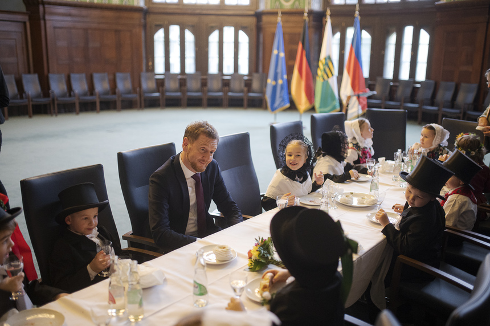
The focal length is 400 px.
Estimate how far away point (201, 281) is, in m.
1.647
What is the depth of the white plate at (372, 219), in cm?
267.2
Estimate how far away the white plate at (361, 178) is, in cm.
365.4
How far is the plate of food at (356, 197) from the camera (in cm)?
295.8
